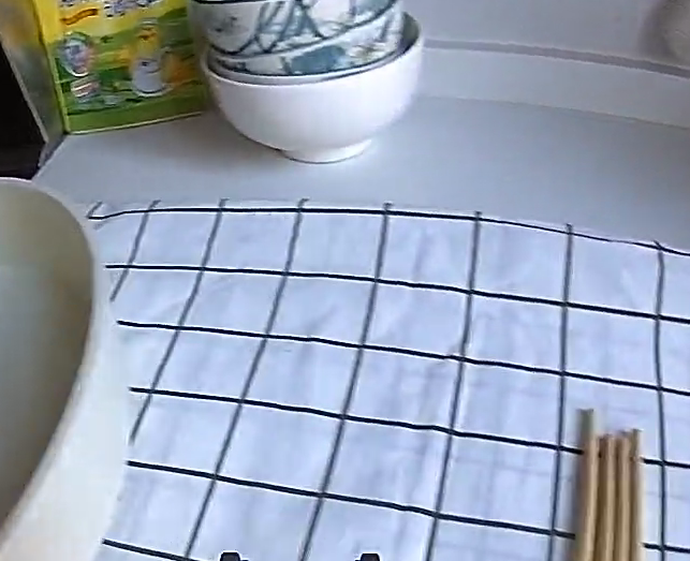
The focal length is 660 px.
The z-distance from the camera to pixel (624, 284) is 12.0in.
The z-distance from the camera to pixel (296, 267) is 13.6in.
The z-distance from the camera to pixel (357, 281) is 13.2in.
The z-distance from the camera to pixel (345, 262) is 13.5in.
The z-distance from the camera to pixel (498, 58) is 17.8in.
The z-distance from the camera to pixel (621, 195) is 15.2in.
